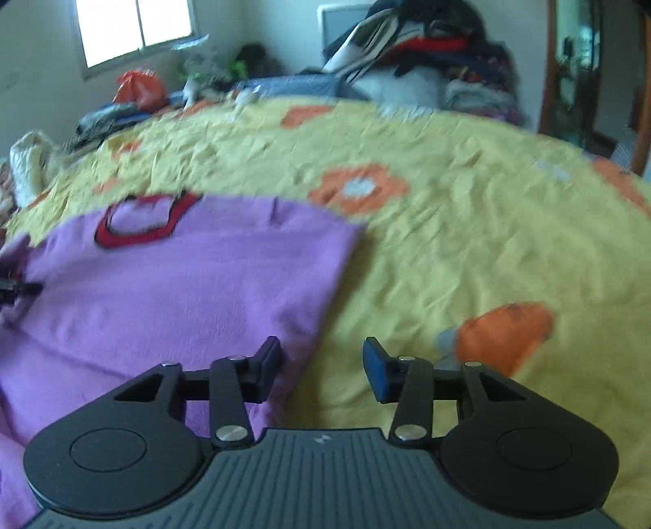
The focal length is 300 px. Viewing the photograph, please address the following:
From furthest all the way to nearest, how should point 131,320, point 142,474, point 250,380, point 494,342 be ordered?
point 131,320
point 494,342
point 250,380
point 142,474

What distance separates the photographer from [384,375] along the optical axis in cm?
9.6

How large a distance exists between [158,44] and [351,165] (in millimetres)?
2545

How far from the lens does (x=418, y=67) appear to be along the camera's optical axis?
4.702 ft

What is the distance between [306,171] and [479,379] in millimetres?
311

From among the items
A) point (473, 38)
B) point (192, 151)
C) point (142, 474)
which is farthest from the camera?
point (473, 38)

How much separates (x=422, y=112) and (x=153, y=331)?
0.56 metres

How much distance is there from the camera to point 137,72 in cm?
117.1

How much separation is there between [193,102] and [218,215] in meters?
0.75

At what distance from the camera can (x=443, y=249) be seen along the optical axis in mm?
221

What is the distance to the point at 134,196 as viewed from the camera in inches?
13.87

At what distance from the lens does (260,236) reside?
0.791ft

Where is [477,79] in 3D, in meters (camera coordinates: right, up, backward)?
(0.888, 1.123, -1.328)

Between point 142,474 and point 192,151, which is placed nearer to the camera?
point 142,474

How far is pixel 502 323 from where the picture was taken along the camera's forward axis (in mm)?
166

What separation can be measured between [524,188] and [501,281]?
0.16 metres

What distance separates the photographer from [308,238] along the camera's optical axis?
237mm

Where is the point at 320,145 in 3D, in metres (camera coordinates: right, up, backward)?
(-0.003, 0.181, -0.402)

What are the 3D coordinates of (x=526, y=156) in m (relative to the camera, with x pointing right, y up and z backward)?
(0.287, 0.166, -0.336)

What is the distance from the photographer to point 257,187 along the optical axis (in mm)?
325

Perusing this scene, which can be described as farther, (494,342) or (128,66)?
(128,66)

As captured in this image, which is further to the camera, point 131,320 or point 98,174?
point 98,174

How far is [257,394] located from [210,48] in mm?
2772
